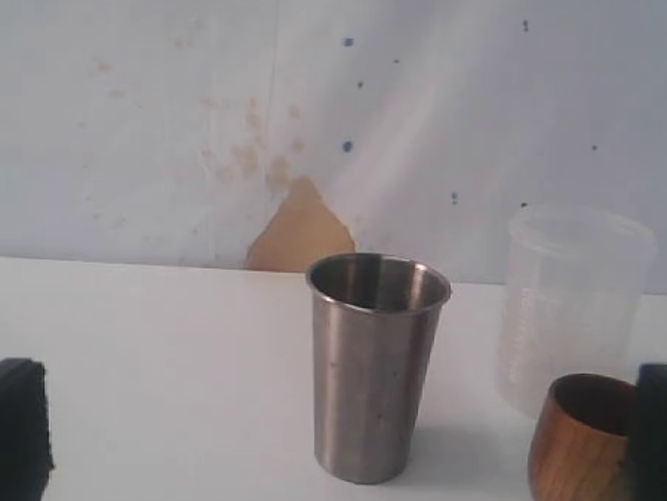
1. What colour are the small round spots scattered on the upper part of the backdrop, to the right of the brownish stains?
Most of those spots are blue.
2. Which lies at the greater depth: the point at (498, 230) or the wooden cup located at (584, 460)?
point at (498, 230)
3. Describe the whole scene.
A shiny metal cup stands on a white surface, with a translucent plastic container and a brown wooden cup to its right. Behind them is a pale backdrop marked with brownish stains and small blue spots. Dark parts, probably the gripper's fingers, show at the left and right edges.
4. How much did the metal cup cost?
The photo doesn't show a price, so I can't tell how much the metal cup cost.
